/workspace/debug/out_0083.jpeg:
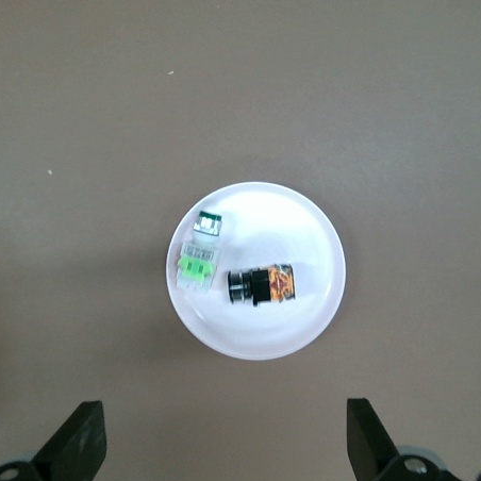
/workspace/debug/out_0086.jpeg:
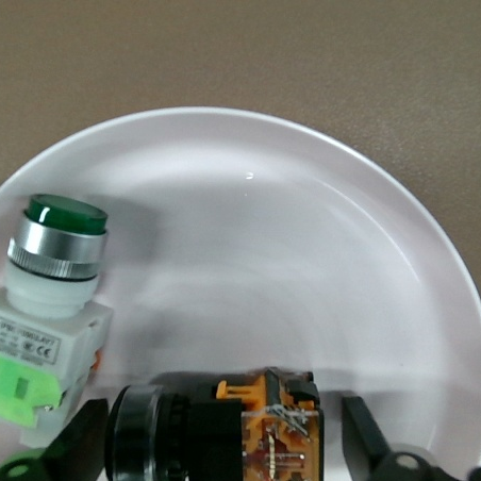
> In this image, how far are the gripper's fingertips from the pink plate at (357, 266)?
The gap between the jaw tips and the pink plate at (357, 266) is about 7.7 cm.
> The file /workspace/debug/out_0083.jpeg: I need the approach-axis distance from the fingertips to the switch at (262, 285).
The switch at (262, 285) lies ahead of the gripper tips, along the gripper axis, by 25.4 cm.
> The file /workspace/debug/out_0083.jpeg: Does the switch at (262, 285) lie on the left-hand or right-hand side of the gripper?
In the photo, the switch at (262, 285) is found to the right of the gripper.
